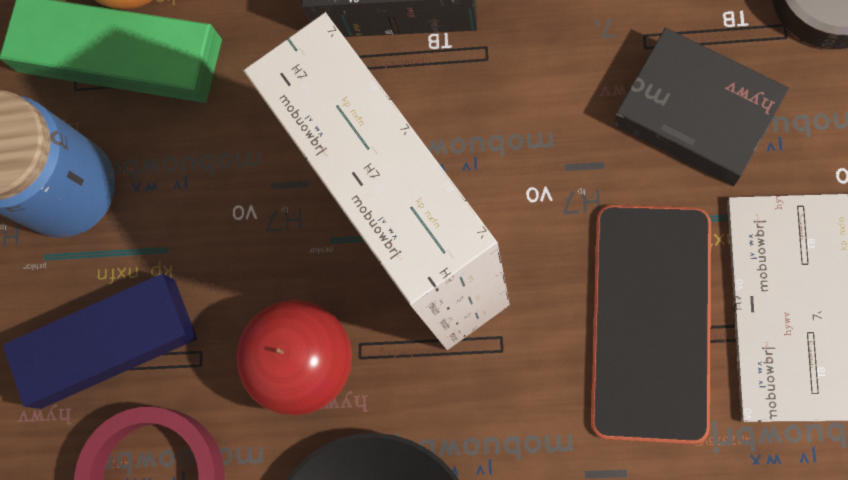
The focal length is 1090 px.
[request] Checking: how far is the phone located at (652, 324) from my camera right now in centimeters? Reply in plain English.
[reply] Looks like 73.3 centimeters.
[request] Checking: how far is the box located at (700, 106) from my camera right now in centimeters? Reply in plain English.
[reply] 73.9 centimeters.
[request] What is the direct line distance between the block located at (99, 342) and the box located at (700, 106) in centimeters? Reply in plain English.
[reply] Around 44.3 centimeters, point to point.
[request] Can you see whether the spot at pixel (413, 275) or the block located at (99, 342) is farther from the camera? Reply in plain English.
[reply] I'd go with the block located at (99, 342).
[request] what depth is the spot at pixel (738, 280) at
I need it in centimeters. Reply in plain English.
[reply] Close to 73.2 centimeters.
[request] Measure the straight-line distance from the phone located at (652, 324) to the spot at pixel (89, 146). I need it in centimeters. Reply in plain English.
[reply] About 40.9 centimeters apart.
